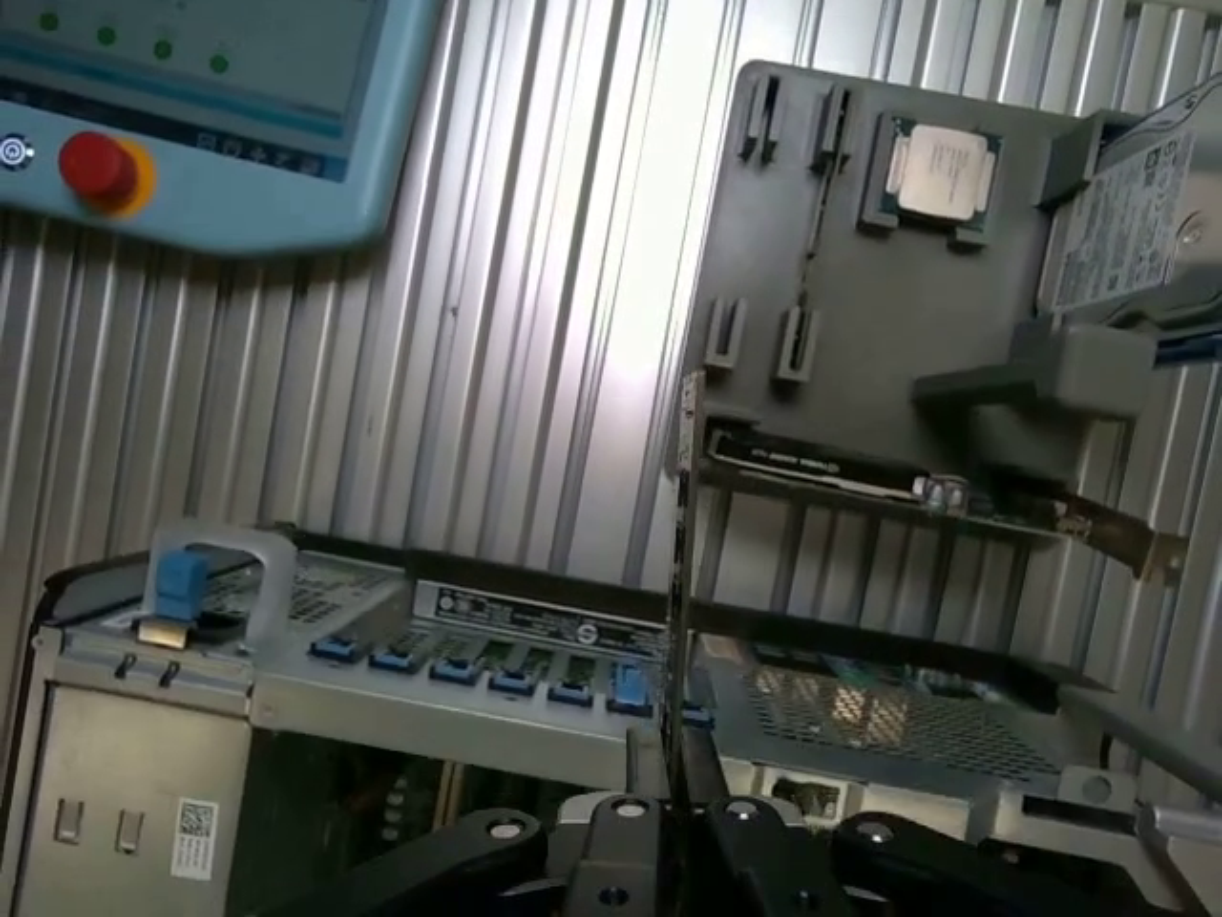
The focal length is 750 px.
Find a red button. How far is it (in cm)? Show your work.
Pixel: (96, 167)
Edge pixels: (75, 192), (121, 146)
Size in the image = √((121 - 75)² + (192 - 146)²) = 65 px
Actual size ≈ 2.9 cm
Depth = focal length · actual size / size in the image = 750 · 2.9 / 65 = 33.5 cm
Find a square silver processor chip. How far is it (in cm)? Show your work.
Pixel: (940, 176)
Edge pixels: (889, 164), (991, 181)
Size in the image = √((991 - 889)² + (181 - 164)²) = 103 px
Actual size ≈ 5.1 cm
Depth = focal length · actual size / size in the image = 750 · 5.1 / 103 = 37.1 cm
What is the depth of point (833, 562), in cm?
39.7
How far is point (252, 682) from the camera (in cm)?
23.4
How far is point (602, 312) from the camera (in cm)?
39.5
